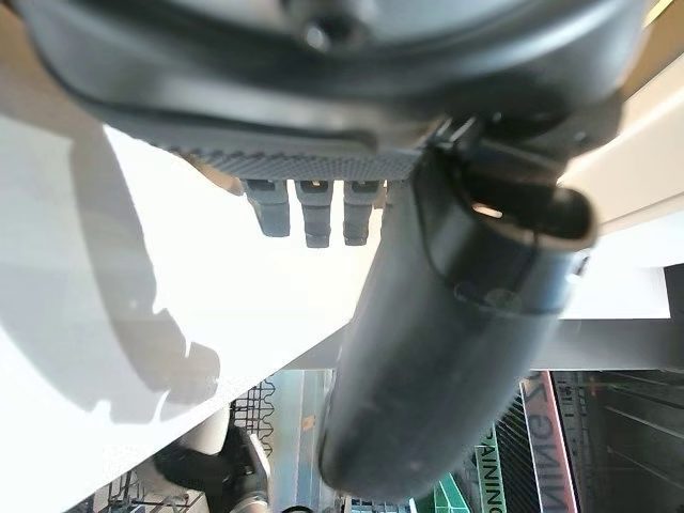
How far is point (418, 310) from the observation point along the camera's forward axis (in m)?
0.059

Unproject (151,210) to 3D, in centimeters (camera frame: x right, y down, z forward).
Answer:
(-6.7, -2.0, 10.7)

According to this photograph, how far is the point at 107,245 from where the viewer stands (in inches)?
3.79

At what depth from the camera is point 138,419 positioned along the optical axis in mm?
113

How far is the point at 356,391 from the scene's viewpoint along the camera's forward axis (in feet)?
0.242

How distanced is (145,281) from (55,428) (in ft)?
0.153

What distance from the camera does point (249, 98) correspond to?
4.7 centimetres

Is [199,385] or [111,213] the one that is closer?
[111,213]

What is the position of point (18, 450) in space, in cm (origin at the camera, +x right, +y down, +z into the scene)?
(-8.2, 4.4, 7.8)

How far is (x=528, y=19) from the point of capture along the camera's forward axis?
0.041m

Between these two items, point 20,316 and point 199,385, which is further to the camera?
point 199,385

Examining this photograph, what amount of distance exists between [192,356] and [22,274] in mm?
69

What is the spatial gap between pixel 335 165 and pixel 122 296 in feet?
0.279

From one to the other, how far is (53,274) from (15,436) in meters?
0.040

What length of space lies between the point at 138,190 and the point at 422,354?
96 mm

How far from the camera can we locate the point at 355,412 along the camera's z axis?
0.076 meters

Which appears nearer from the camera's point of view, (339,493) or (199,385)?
(339,493)

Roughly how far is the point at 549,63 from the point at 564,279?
32 mm

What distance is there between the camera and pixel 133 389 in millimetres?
111

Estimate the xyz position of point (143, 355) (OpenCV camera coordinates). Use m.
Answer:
(-0.073, 0.029, 0.114)

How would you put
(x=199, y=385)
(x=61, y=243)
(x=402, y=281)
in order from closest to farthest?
(x=402, y=281), (x=61, y=243), (x=199, y=385)

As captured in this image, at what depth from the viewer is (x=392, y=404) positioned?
0.229 ft

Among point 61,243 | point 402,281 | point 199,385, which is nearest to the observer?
point 402,281
